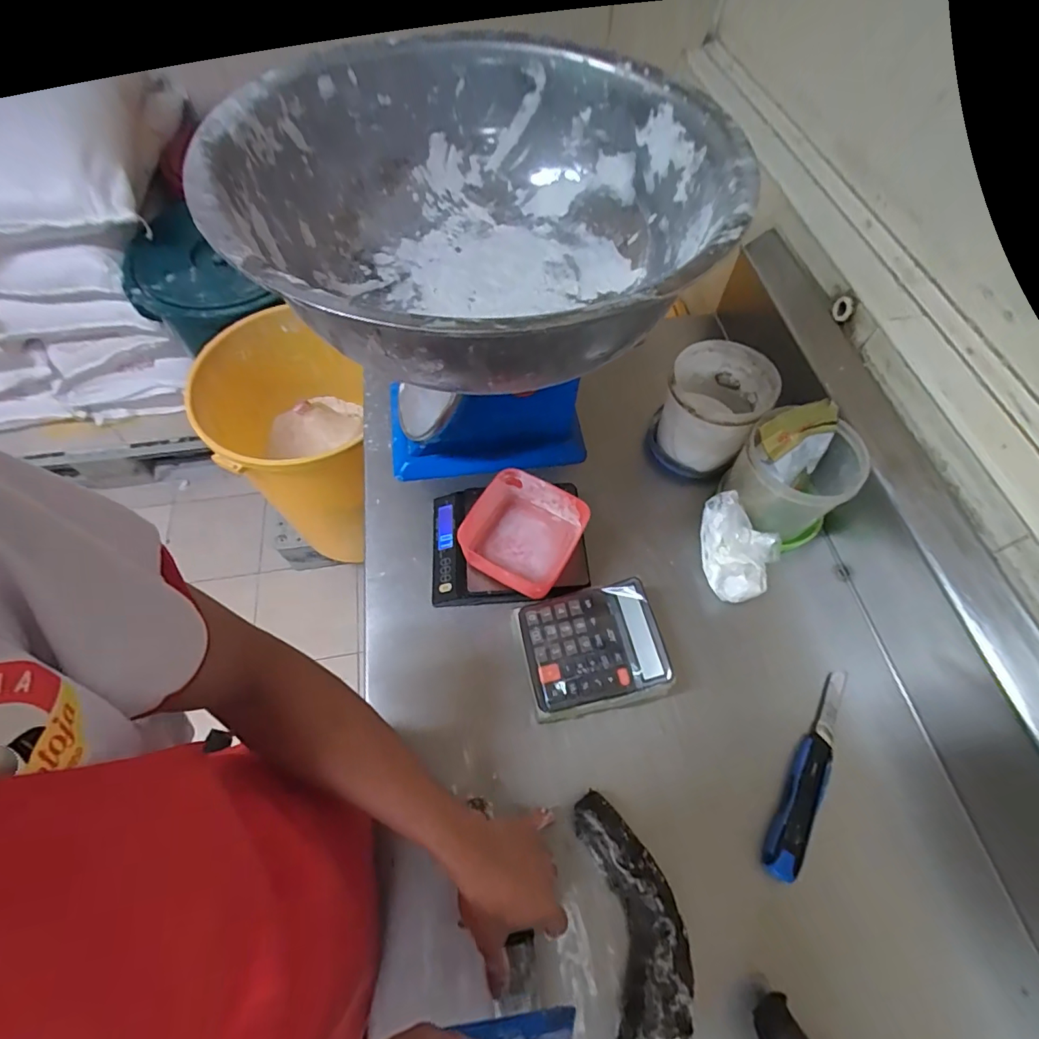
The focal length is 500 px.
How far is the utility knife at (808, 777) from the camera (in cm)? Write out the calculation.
Edge pixels: (841, 672), (774, 879)
Actual size across the line of sight ~ 24.3 cm
Apparent size = sqrt((841 - 774)**2 + (879 - 672)**2) = 218 px
Distance from the camera = focal length * actual size / apparent size = 500 * 24.3 / 218 = 55.7 cm
